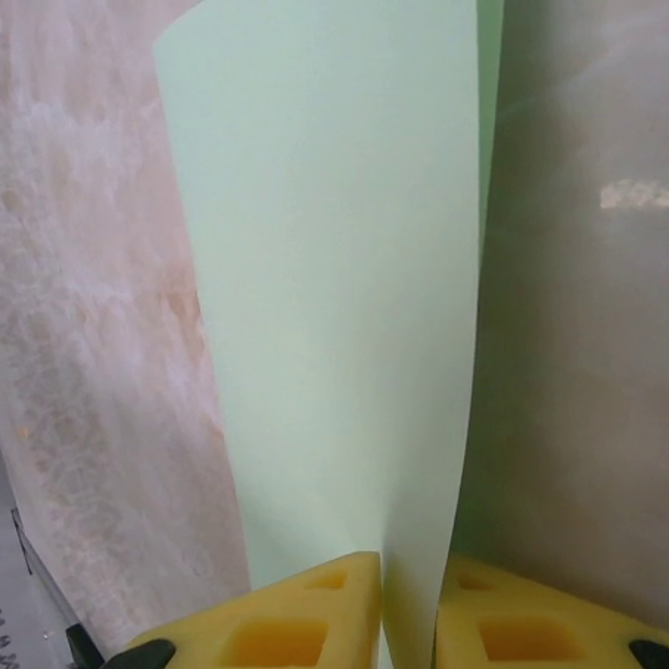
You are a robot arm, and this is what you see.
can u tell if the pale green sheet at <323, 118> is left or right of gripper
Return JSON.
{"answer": "left"}
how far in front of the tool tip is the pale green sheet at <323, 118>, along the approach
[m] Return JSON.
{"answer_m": 0.035}
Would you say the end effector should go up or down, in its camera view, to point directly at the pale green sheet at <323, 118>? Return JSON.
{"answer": "up"}
